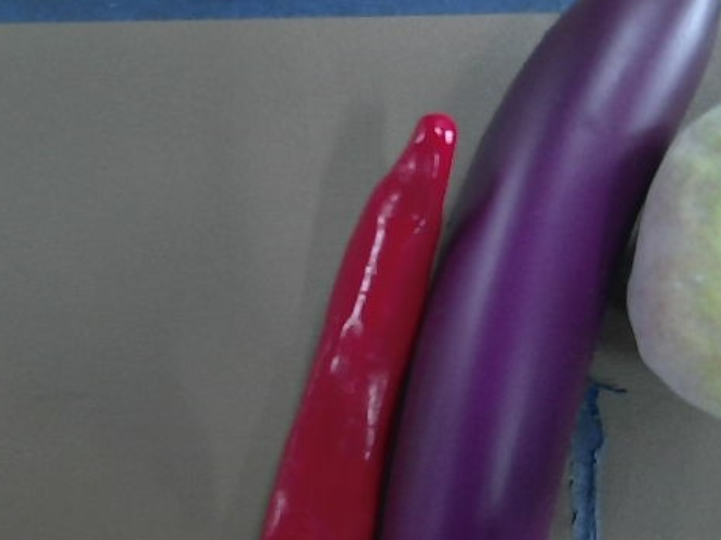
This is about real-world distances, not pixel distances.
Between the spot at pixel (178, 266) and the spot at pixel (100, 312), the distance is 0.025 meters.
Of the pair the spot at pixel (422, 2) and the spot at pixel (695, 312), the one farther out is the spot at pixel (422, 2).
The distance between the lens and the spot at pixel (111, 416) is 0.201 meters.
